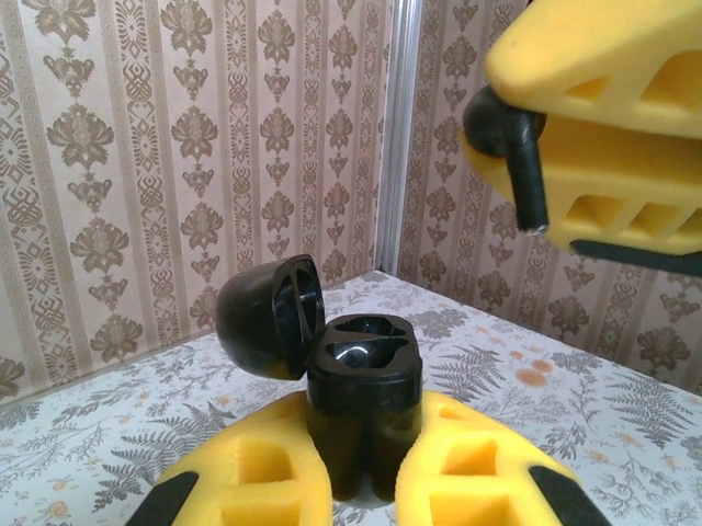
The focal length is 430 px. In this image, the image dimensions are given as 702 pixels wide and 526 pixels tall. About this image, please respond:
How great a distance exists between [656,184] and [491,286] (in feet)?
2.526

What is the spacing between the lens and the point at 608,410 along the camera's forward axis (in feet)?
1.772

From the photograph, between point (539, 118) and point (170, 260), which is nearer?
point (539, 118)

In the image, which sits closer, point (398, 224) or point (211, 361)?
point (211, 361)

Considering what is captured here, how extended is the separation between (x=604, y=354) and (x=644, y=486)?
311 mm

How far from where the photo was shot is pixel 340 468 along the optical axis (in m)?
0.070

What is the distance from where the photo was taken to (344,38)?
73.6 centimetres

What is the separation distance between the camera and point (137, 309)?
0.606m

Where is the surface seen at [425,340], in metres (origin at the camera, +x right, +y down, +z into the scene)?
(0.111, 0.121, 0.676)

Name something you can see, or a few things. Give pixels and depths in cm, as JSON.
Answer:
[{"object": "open case", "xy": [362, 373], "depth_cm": 6.8}, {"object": "black earbud", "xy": [513, 140], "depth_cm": 7.7}]

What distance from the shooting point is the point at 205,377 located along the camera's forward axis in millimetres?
558

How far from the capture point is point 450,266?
88.4 centimetres

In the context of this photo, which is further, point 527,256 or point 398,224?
point 398,224

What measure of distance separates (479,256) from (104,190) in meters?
0.637

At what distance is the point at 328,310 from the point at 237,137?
0.321 metres

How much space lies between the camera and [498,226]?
78.8cm

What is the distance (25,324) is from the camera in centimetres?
50.8

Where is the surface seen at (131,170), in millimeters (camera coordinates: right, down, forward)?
(-288, -120, 547)
